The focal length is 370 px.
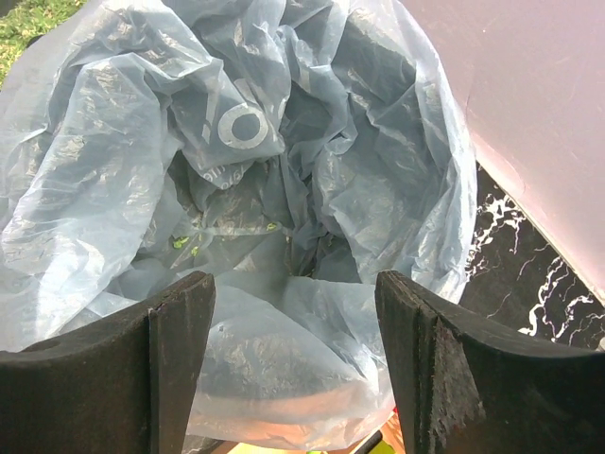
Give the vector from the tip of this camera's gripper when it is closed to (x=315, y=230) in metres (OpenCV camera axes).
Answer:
(0.021, -0.017, 0.250)

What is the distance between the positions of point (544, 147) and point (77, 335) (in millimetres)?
595

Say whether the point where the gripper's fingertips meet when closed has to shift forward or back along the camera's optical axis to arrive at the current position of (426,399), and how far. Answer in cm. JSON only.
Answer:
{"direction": "back", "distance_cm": 4.9}

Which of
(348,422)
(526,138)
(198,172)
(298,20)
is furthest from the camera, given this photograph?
(526,138)

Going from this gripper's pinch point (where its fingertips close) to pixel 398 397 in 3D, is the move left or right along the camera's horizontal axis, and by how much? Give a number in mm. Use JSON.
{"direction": "right", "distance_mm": 40}

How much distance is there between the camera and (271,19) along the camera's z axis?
223mm

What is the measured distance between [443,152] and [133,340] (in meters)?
0.205

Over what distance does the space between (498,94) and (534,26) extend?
0.309ft

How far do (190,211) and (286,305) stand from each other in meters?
0.163

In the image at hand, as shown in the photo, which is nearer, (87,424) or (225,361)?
(87,424)

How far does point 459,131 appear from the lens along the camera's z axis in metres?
0.211

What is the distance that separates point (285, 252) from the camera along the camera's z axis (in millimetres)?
417

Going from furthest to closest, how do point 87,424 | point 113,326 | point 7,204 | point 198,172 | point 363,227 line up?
point 198,172, point 363,227, point 7,204, point 113,326, point 87,424

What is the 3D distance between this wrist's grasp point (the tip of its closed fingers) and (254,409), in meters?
0.069

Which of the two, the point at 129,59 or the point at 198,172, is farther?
the point at 198,172

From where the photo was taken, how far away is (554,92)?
1.499 feet

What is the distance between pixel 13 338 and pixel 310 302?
0.539ft

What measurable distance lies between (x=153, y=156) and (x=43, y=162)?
0.057 m

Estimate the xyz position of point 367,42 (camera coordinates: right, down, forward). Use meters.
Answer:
(0.041, -0.120, 0.236)

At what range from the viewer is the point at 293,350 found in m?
0.175

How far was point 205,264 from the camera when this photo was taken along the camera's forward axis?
1.185 ft

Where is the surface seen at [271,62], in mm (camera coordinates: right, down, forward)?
(-20, -108, 239)

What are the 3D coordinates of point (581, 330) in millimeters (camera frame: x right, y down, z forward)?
(417, 149, 550)

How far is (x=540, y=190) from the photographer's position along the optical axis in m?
0.560

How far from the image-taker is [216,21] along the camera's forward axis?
223mm

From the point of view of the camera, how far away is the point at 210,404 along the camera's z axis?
16.4cm

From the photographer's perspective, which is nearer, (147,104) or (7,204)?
(7,204)
